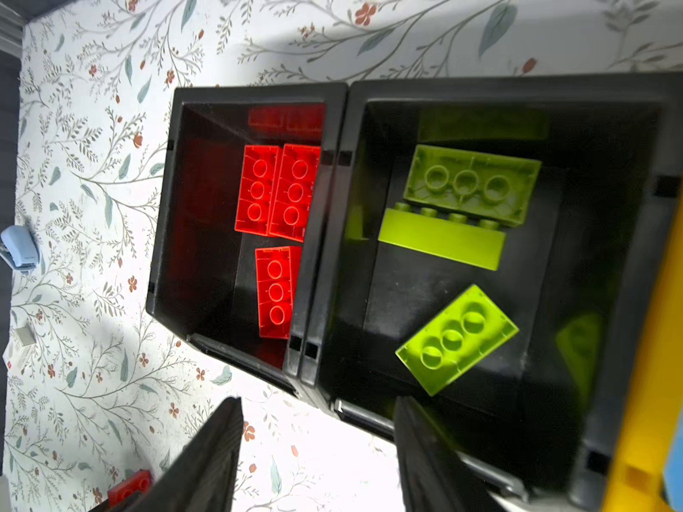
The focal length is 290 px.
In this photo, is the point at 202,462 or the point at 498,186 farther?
the point at 498,186

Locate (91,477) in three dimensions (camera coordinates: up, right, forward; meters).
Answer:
(-0.248, -0.300, 0.326)

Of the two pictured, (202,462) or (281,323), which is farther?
(281,323)

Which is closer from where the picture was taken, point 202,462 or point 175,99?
point 202,462

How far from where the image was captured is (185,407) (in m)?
0.275

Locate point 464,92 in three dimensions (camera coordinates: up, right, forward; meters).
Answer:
(0.062, 0.050, 0.119)

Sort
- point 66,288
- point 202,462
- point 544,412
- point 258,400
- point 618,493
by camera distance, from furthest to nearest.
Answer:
point 66,288
point 258,400
point 544,412
point 618,493
point 202,462

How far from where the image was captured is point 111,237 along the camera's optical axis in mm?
315

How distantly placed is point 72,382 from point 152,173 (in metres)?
0.273

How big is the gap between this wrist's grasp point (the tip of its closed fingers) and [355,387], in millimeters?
98

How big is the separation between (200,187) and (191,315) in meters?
0.089

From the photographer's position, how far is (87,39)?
1.089 feet

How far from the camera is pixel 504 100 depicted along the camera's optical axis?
0.115 metres

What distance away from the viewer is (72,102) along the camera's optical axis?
1.122 feet

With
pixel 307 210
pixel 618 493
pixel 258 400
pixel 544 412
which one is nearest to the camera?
pixel 618 493

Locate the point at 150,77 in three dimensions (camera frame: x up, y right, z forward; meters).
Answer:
(0.181, -0.207, 0.293)

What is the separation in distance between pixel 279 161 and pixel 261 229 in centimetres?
5.0

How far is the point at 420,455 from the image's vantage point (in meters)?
0.075

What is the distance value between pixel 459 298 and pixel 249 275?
0.545 feet

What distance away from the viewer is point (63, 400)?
0.347 m

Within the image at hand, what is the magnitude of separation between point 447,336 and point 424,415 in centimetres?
10.5

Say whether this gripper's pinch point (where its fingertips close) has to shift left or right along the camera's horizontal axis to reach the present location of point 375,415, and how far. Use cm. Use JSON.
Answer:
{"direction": "right", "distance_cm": 2.5}

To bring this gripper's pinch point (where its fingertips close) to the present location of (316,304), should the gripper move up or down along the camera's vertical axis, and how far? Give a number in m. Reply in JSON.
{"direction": "up", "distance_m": 0.027}

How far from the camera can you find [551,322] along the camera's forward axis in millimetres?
156

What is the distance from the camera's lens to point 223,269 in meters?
0.232

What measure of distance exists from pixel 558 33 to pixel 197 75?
28.8cm

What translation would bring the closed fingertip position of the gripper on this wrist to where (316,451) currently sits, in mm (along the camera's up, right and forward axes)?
(-94, -15, 132)
